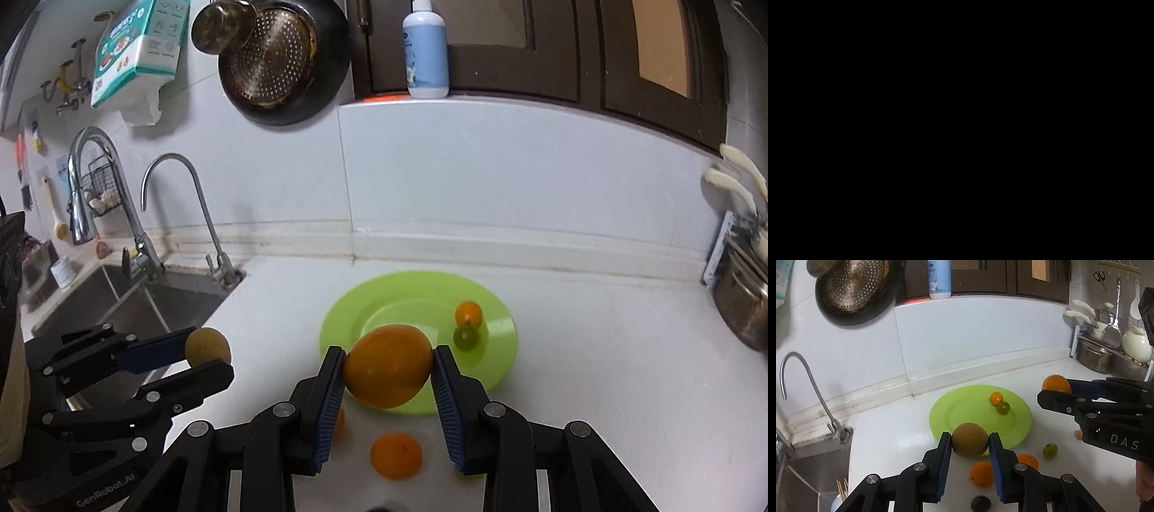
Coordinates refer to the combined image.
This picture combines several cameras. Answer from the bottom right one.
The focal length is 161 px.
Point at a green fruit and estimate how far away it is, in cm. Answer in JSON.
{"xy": [1050, 451], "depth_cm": 24.2}
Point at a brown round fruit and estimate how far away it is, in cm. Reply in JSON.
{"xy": [970, 440], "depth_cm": 10.8}
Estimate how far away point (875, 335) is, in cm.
31.8
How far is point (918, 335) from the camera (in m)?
0.368
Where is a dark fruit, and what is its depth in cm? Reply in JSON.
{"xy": [981, 504], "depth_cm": 17.8}
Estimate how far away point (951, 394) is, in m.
0.399
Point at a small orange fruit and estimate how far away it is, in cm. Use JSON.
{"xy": [996, 398], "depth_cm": 36.3}
